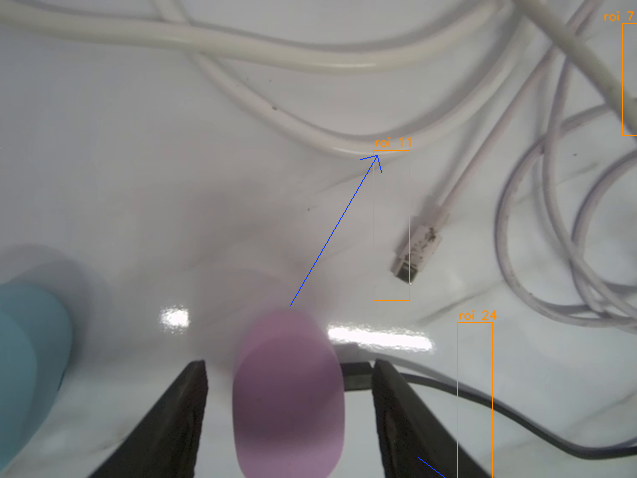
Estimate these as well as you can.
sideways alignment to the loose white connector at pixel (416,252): right: 5.4 cm
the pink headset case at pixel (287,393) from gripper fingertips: 0.4 cm
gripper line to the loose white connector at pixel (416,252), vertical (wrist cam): up: 2.1 cm
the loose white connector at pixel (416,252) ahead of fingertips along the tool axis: 4.0 cm
